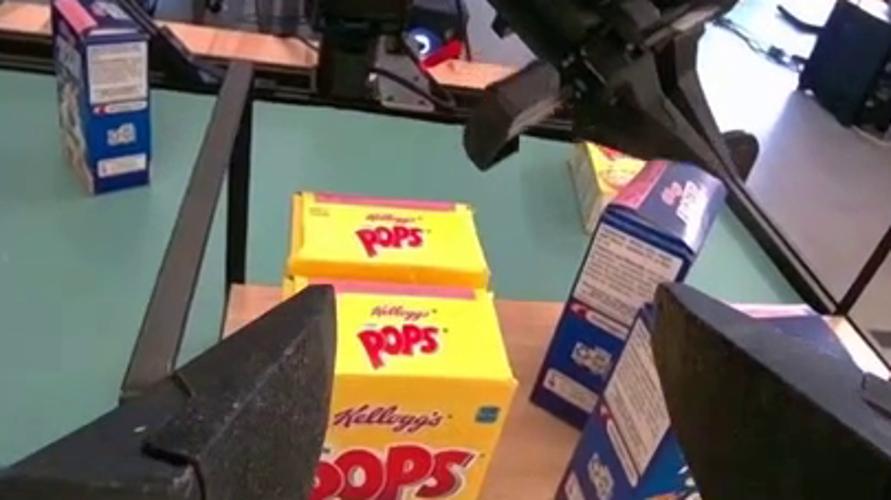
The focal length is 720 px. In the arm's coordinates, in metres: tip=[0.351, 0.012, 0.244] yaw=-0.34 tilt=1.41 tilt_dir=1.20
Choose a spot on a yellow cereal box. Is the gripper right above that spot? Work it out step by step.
Yellow cereal box: pixel (377, 238)
Going straight down, the gripper lands: below the image
Gap right in the image ≈ -0.022 m
Gap up in the image ≈ 0.129 m
Image right, in the arm's axes = (cos(yaw), sin(yaw)) = (cos(-0.34), sin(-0.34)) = (0.943, -0.333)
Image up, in the arm's axes = (-sin(yaw), cos(yaw)) = (0.333, 0.943)
Move = gap right × image right + gap up × image up = -0.022 × (0.943, -0.333) + 0.129 × (0.333, 0.943) = (0.022, 0.129) m
Target = tip + move = (0.351, 0.012) + (0.022, 0.129) = (0.373, 0.141) m
Distance to move = √(0.022² + 0.129²) = 0.131 m
Lined up (within 0.02 m)? 0.131 ≥ 0.02, so no
